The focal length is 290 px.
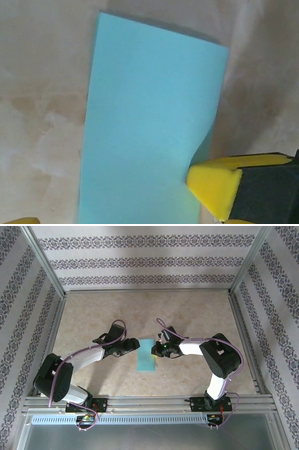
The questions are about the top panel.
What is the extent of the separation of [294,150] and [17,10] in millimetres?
277

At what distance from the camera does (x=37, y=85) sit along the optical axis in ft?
0.429

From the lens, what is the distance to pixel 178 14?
7.12 inches

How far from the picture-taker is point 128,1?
15.7 centimetres

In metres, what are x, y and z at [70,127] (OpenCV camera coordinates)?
(-0.039, 0.008, 0.143)

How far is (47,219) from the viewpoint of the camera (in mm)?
139

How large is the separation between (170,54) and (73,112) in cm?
7.0

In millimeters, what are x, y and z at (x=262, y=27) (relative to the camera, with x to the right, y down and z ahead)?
(88, -66, 237)

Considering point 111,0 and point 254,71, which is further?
point 254,71

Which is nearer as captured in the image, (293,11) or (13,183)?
(13,183)

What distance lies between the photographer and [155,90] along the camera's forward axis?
0.174m

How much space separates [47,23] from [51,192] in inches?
3.17

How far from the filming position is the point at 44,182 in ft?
0.449

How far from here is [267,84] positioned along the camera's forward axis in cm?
25.1

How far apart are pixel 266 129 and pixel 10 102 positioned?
21.1 centimetres

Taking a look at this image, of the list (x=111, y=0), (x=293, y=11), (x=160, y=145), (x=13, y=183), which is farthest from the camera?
(x=293, y=11)

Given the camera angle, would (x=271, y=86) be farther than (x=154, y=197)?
Yes

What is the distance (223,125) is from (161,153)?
6.2cm

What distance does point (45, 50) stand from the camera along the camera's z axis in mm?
132

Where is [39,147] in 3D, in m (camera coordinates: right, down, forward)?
(-0.052, 0.017, 0.134)

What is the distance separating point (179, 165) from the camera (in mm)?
193

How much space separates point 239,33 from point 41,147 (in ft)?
0.533

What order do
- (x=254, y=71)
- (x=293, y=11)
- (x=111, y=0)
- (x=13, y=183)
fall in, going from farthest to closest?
(x=293, y=11), (x=254, y=71), (x=111, y=0), (x=13, y=183)
